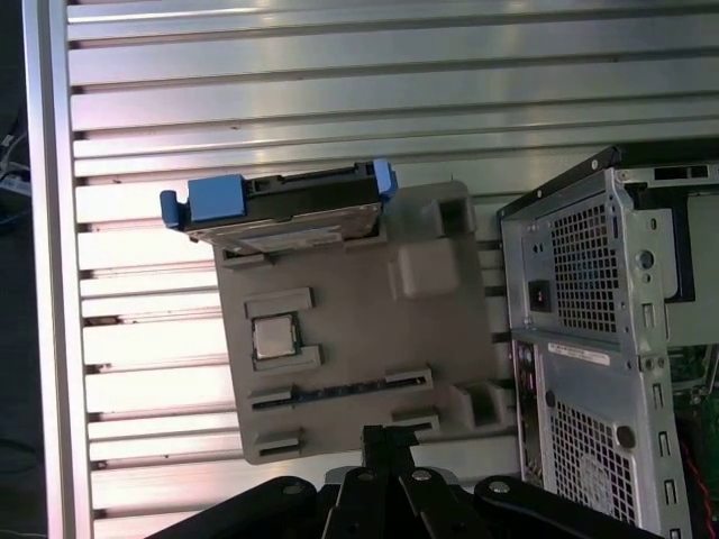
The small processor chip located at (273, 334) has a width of 3.5 cm.
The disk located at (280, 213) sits 22.3 cm from the camera.
